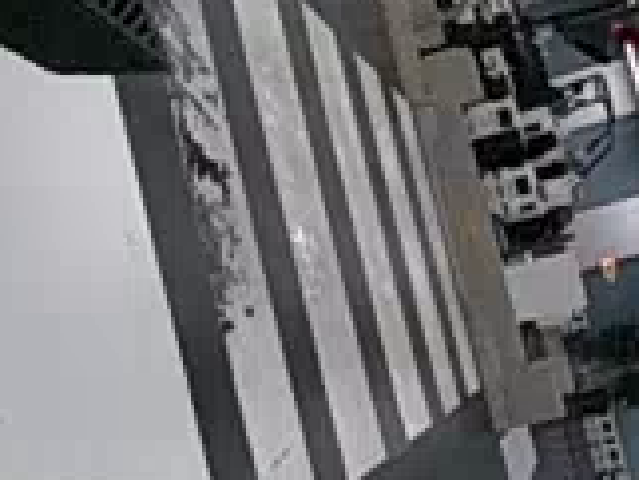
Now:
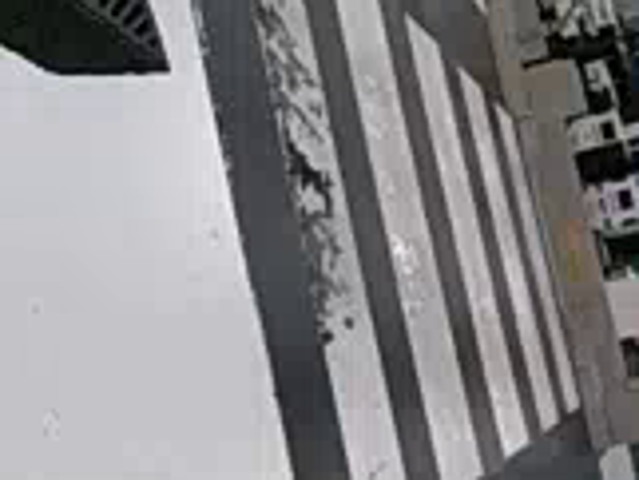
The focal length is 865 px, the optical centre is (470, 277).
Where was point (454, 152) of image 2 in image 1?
[352, 141]
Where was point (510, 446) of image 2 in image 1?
[412, 430]
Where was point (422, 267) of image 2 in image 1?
[322, 255]
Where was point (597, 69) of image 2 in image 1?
[493, 56]
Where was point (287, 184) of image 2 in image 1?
[185, 174]
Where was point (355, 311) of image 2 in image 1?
[255, 300]
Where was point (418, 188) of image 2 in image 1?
[317, 177]
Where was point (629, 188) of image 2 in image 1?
[525, 174]
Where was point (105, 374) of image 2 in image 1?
[36, 372]
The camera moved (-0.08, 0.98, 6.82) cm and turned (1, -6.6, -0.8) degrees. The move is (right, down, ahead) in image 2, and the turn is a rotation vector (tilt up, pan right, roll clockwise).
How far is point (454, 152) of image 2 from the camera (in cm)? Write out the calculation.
Same point in image 1: (352, 141)
Lens distortion: small
Corrected for the turn = (352, 141) rotated by (-1, 6.6, 0.8) degrees = (454, 157)
Parallax in y = 157 - 152 = 5 px, too small to triangulate
Depth by eye ≈ 451.8 cm
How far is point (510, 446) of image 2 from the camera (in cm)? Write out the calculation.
Same point in image 1: (412, 430)
Lens distortion: small
Corrected for the turn = (412, 430) rotated by (-1, 6.6, 0.8) degrees = (509, 445)
Parallax in x = 509 - 510 = -1 px, too small to triangulate
Depth by eye ≈ 421.0 cm
